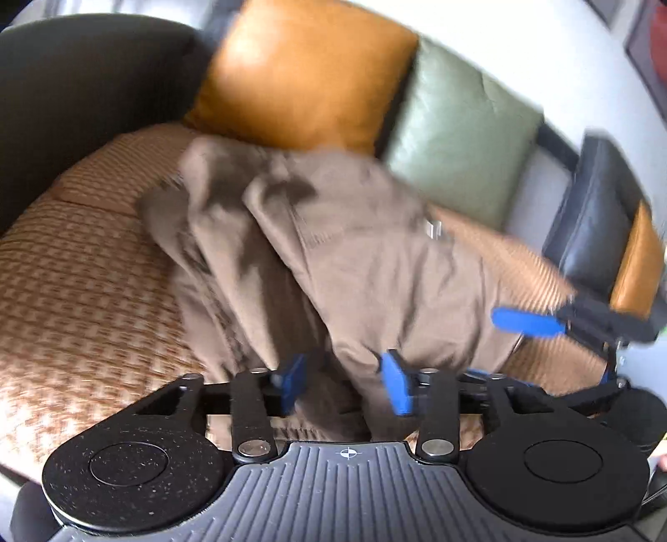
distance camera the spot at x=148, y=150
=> approximately 15.9 inches
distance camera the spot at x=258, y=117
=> approximately 20.8 inches
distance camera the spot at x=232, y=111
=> approximately 20.3 inches
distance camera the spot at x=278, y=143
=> approximately 22.2 inches
